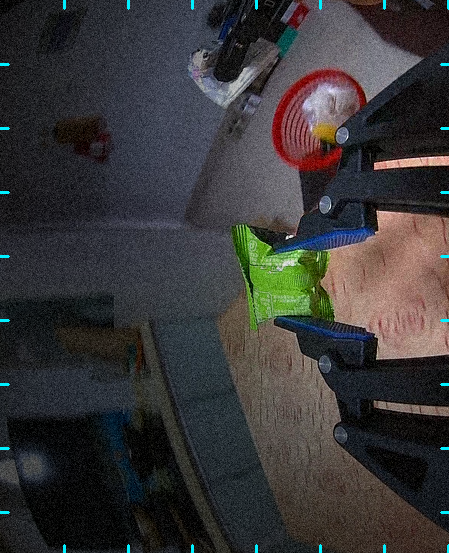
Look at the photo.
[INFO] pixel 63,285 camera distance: 66 cm
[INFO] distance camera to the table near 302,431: 32 cm
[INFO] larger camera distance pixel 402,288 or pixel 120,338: pixel 120,338
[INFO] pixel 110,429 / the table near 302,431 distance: 123 cm
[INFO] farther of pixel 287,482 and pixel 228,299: pixel 228,299
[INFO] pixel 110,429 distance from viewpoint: 103 cm
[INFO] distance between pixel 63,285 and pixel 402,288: 87 cm
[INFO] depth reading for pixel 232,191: 174 cm
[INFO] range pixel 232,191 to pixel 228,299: 101 cm
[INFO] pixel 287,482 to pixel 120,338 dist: 87 cm
